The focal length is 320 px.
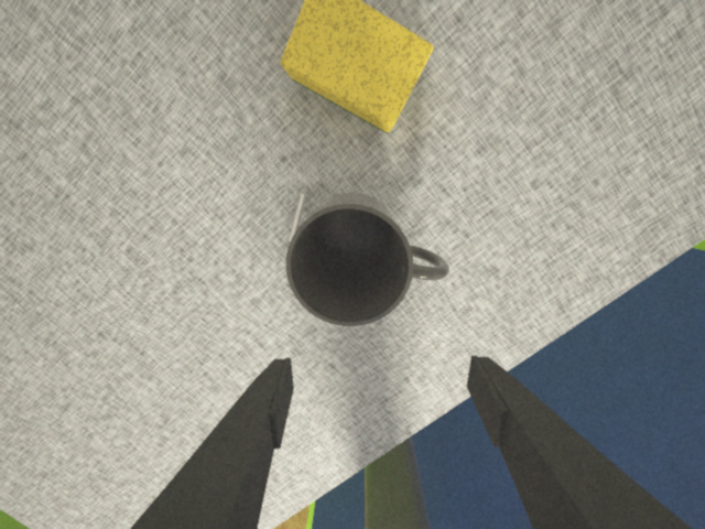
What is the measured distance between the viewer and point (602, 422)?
0.527 m

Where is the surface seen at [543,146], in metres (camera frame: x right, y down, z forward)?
(0.172, -0.106, 0.287)

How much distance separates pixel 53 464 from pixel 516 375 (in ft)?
2.669

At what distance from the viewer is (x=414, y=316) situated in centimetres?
33.6

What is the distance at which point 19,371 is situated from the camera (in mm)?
368

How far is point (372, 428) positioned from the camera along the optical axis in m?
0.377

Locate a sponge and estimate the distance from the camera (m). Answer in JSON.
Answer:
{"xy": [356, 58], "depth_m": 0.236}

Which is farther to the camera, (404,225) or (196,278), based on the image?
(196,278)

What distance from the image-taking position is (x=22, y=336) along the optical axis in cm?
35.5

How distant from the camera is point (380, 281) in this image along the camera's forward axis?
0.268 meters

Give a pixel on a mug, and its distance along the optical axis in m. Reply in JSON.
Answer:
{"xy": [355, 261], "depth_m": 0.317}

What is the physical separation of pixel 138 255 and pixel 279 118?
0.199 meters

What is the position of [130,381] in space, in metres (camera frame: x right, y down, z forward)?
(-0.256, 0.135, 0.368)

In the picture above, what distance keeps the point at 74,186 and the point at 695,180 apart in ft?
1.910

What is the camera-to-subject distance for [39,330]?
13.86 inches

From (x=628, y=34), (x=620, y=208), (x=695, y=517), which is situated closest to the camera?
(x=628, y=34)

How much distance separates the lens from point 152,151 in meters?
0.297

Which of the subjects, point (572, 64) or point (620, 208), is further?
point (620, 208)

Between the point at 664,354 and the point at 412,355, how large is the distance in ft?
1.651
